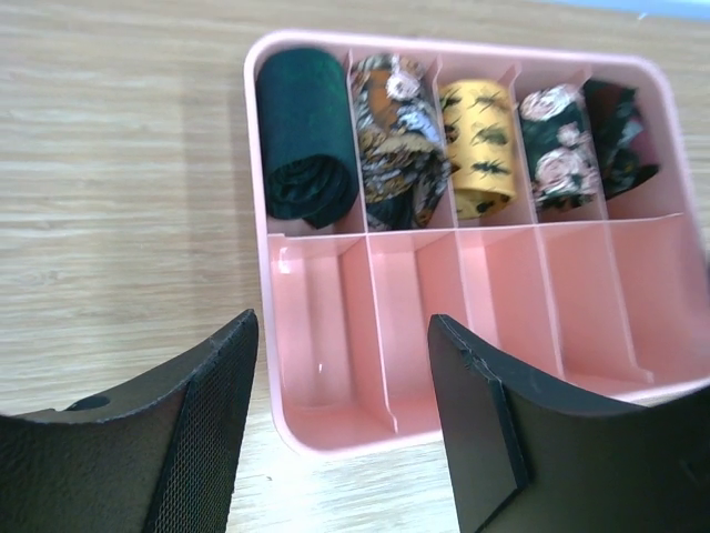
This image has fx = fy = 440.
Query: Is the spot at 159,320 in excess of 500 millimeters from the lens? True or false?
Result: false
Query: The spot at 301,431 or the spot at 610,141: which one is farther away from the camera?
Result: the spot at 610,141
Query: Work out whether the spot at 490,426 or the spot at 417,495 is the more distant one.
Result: the spot at 417,495
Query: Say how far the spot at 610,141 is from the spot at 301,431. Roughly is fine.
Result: about 276 millimeters
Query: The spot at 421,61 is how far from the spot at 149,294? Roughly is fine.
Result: about 230 millimeters
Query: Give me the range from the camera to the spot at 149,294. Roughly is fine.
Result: about 282 millimeters
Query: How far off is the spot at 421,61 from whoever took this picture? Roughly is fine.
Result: about 276 millimeters
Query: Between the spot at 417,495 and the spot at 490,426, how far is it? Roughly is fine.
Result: about 253 millimeters
